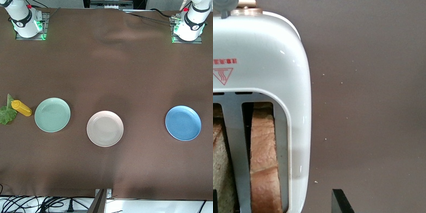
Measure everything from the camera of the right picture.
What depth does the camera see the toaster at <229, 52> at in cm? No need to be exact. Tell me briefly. Approximately 15 cm.
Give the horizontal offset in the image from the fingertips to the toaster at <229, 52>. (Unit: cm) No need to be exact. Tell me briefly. 3 cm left, approximately.
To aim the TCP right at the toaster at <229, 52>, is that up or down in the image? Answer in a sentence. Move up in the image.
